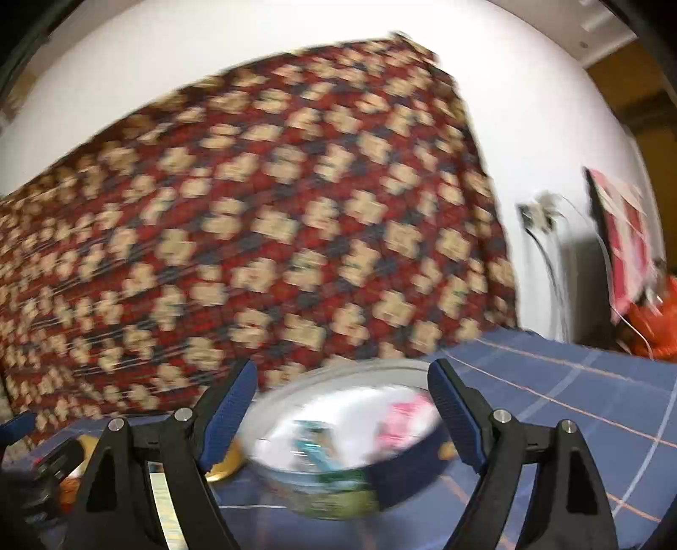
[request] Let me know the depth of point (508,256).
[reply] 53.7 centimetres
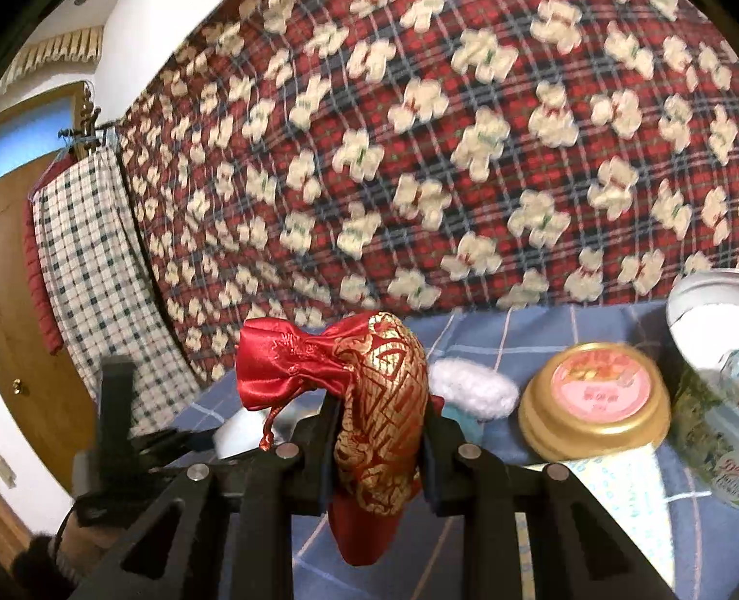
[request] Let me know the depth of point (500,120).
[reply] 26.8 centimetres
